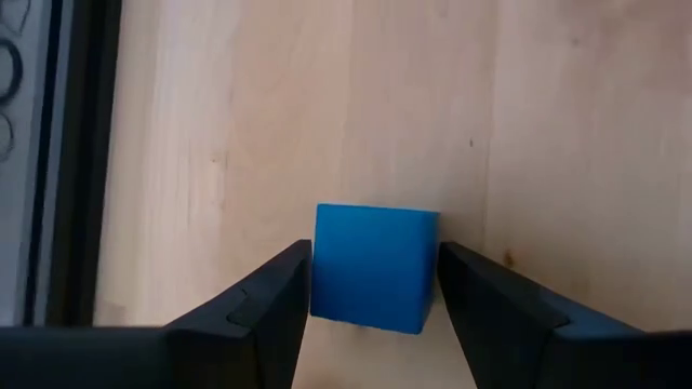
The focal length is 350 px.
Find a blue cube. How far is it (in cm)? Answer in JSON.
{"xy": [375, 265], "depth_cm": 8.9}
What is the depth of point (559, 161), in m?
0.095
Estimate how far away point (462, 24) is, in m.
0.105
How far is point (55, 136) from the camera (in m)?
0.139
